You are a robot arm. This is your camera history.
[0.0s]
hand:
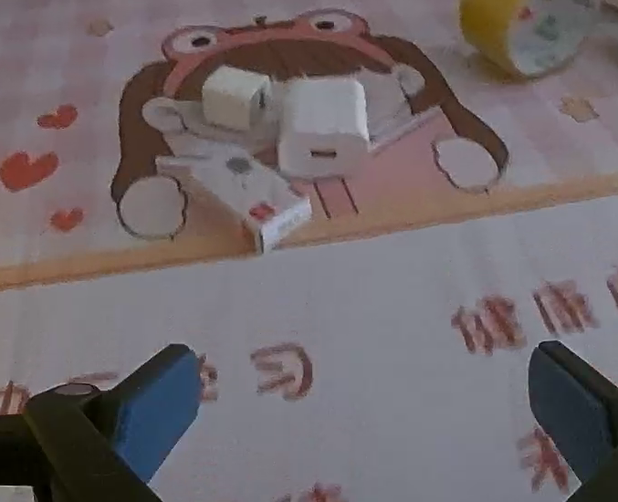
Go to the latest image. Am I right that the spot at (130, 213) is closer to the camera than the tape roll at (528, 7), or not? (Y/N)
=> Y.
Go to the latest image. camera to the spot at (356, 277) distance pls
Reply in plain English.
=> Estimated at 29.2 cm.
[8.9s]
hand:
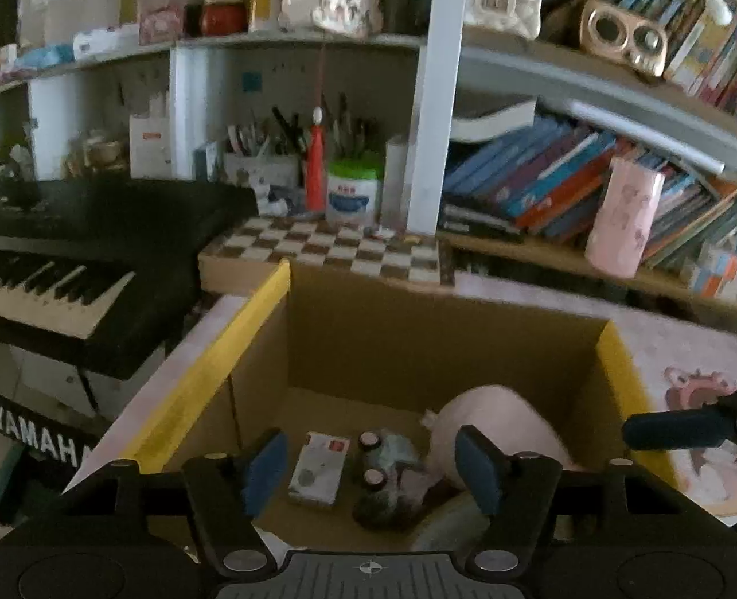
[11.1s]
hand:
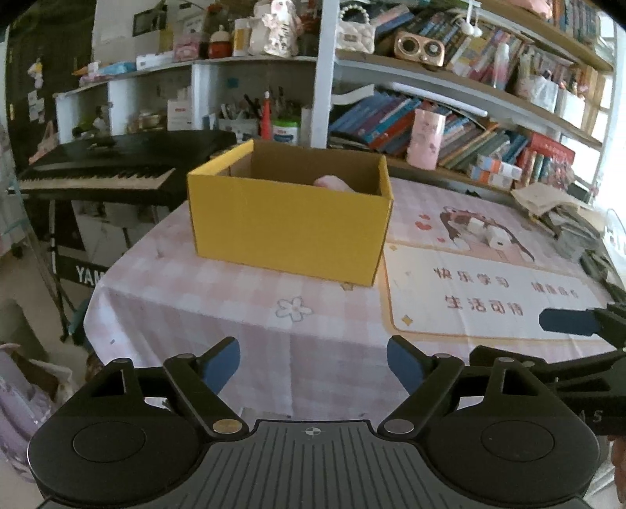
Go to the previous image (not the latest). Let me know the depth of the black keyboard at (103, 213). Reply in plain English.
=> Maybe 55.1 cm.
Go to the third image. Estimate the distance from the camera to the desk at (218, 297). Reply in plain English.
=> That's 31.8 cm.
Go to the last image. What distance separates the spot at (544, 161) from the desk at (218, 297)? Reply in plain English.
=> Close to 105.3 cm.
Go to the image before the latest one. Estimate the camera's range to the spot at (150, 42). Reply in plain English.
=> Roughly 55.1 cm from the viewpoint.
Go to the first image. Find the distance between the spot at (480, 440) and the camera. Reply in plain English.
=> That's 23.6 cm.
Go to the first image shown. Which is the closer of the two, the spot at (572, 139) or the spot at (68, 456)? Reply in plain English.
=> That's the spot at (68, 456).
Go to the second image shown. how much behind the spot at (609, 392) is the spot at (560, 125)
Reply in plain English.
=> The spot at (560, 125) is 31.0 cm farther back.
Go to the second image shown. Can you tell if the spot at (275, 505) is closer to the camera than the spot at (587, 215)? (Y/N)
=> Y.
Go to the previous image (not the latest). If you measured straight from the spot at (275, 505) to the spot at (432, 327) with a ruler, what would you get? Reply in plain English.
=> That's roughly 15.9 cm.
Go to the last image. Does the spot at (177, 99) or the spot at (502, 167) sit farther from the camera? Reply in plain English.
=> Farther: the spot at (177, 99)
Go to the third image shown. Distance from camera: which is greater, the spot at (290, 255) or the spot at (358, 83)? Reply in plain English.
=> The spot at (358, 83).
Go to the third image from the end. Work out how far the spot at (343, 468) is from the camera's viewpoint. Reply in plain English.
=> 23.0 cm.
